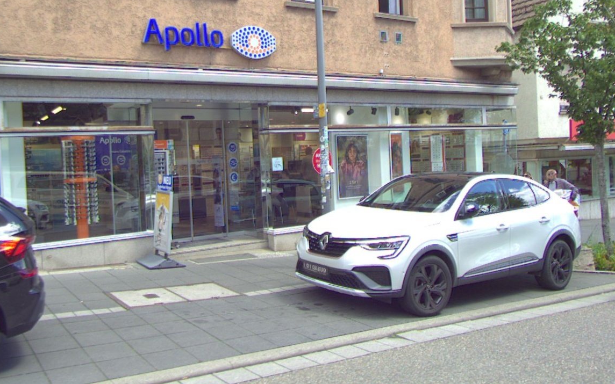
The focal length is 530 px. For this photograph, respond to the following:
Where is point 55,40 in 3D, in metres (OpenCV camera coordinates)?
(-3.94, -2.29, 7.76)

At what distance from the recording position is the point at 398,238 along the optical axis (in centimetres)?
596

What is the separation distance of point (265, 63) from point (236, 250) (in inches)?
140

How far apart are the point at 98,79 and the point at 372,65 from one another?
6.24 metres

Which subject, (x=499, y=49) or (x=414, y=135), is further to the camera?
(x=414, y=135)

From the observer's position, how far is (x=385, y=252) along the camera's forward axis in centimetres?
589

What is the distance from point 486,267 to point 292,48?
577cm

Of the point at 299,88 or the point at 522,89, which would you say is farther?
the point at 522,89

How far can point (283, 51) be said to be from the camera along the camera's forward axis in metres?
10.5

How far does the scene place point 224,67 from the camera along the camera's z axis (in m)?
9.48

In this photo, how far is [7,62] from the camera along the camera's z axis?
7145 millimetres

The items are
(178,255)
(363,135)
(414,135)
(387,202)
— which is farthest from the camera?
(414,135)

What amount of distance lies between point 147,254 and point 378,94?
20.9ft

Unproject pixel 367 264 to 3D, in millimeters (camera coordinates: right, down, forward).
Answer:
(631, 761, 5994)

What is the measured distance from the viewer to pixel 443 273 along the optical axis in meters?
6.45

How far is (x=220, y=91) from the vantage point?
9.68 m

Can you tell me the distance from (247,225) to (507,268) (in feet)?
19.0

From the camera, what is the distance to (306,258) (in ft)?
21.2

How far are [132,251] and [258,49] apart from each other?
434cm

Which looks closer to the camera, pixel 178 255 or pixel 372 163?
pixel 178 255

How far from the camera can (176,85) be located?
906 centimetres

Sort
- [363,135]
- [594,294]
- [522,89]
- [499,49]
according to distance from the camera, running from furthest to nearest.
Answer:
[522,89] → [499,49] → [363,135] → [594,294]

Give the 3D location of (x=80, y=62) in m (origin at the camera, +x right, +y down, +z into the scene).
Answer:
(-3.60, -1.98, 7.93)
